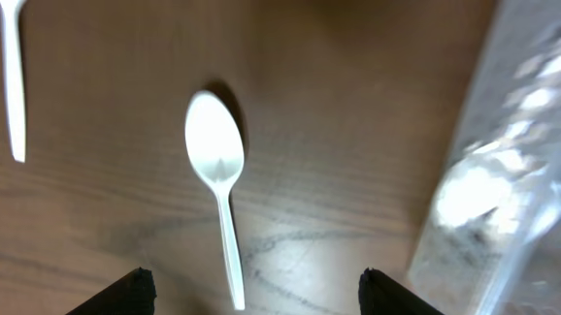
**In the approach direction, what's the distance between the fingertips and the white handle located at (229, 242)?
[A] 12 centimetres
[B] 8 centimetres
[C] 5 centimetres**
A

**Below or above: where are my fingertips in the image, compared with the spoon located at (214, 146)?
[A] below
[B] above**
A

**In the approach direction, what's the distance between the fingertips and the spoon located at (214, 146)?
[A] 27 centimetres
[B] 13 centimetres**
B

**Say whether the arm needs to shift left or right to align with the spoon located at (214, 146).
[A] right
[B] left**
B

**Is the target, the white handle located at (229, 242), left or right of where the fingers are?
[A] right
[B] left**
B

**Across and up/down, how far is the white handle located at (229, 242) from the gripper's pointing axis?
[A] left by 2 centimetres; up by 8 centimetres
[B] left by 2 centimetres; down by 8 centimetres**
B

